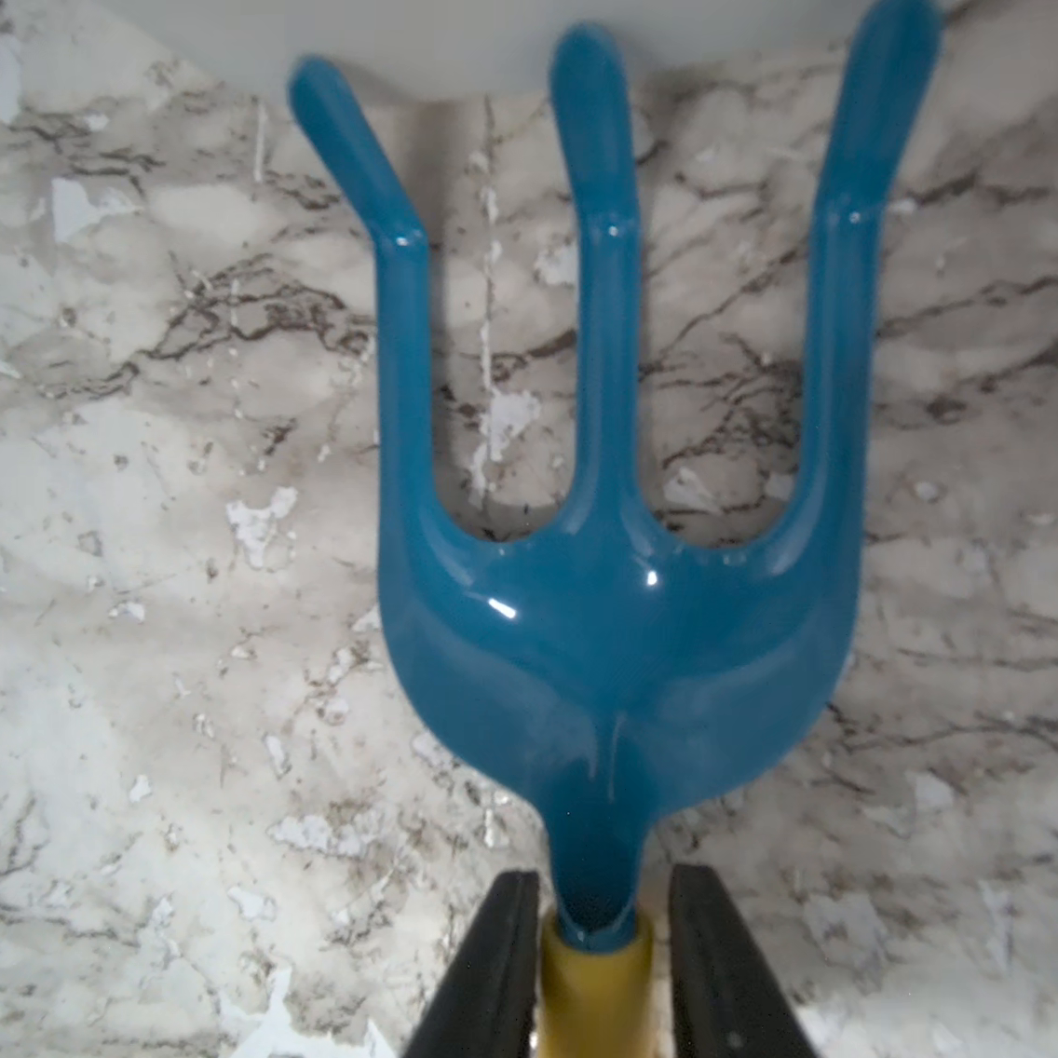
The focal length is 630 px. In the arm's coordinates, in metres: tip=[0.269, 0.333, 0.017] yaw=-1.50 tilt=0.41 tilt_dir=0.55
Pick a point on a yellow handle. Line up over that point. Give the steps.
Yellow handle: pixel (592, 1057)
Spot straight below the gripper: (590, 911)
Error right in the picture ≈ 0.002 m
Error up in the picture ≈ -0.014 m
Picture right, in the arm's axes = (cos(yaw), sin(yaw)) = (cos(-1.50), sin(-1.50)) = (0.071, -0.997)
Picture up, in the arm's axes = (-sin(yaw), cos(yaw)) = (0.997, 0.071)
Move = error right * picture right + error up * picture up = 0.002 * (0.071, -0.997) + (-0.014) * (0.997, 0.071) = (-0.014, -0.003) m
New position = tip + move = (0.269, 0.333) + (-0.014, -0.003) = (0.255, 0.330) m
Length of the move = sqrt((-0.014)^2 + (-0.003)^2) = 0.014 m
Lined up before the move (within 0.02 m)? 0.014 < 0.02, so yes
